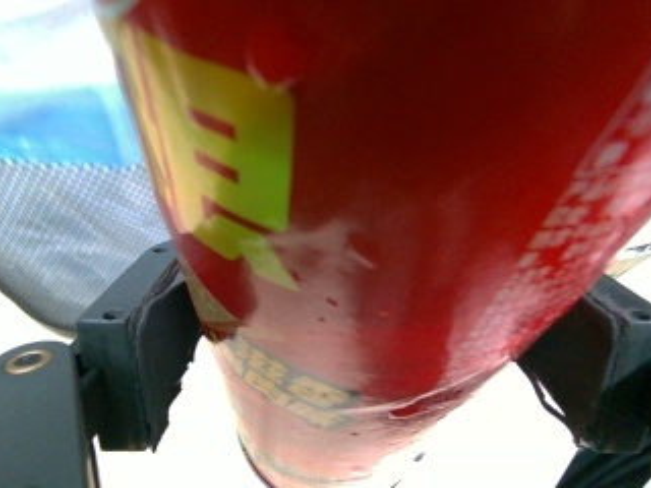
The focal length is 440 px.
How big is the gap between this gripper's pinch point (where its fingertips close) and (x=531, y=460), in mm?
241

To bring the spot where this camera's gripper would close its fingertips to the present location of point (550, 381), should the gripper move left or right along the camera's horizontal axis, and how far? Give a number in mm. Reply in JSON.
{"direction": "right", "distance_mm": 36}

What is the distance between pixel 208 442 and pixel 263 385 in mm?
226

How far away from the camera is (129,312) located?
69 mm

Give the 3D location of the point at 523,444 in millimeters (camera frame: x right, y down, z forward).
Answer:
(127, 128, 283)

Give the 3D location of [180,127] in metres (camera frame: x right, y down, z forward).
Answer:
(-0.014, -0.011, 0.043)

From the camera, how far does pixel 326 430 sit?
0.082 m

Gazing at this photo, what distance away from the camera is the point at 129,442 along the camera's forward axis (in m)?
0.072

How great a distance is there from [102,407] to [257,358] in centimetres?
2.6

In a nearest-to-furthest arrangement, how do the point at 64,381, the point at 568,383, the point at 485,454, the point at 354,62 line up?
1. the point at 354,62
2. the point at 64,381
3. the point at 568,383
4. the point at 485,454

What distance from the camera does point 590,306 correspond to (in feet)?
0.249

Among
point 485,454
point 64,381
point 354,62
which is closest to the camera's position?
point 354,62

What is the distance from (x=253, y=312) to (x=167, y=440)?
0.252 m

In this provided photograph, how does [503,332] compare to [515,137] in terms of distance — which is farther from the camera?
[503,332]

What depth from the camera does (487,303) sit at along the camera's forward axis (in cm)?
5.5

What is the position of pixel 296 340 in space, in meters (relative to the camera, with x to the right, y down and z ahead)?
(-0.004, 0.014, 0.063)

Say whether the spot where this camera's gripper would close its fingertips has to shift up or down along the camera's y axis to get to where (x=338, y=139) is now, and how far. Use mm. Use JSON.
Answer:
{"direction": "up", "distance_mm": 17}

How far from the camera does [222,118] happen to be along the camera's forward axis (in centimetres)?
4.0

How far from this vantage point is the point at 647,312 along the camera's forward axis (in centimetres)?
7.3

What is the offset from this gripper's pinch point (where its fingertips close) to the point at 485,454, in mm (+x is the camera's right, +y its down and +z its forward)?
(93, 125, 164)

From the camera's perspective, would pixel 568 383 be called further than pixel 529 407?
No

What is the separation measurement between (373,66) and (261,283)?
31mm

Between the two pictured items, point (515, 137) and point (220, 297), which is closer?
point (515, 137)

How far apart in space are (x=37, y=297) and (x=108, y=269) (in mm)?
51

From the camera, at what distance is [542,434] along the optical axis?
28.8cm

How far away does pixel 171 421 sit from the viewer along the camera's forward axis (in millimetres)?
276
